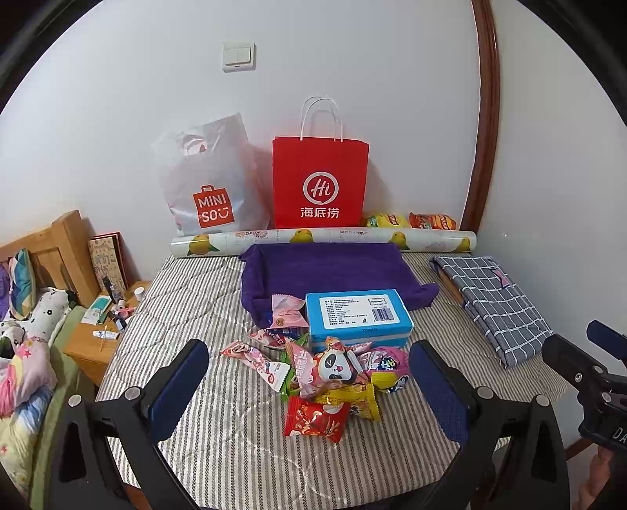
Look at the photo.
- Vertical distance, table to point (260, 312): 27 mm
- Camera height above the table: 305 mm
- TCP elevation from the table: 202 mm
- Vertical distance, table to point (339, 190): 154 mm
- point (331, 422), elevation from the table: 31 mm
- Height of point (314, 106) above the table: 365 mm
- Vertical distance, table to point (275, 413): 0 mm
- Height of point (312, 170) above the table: 201 mm
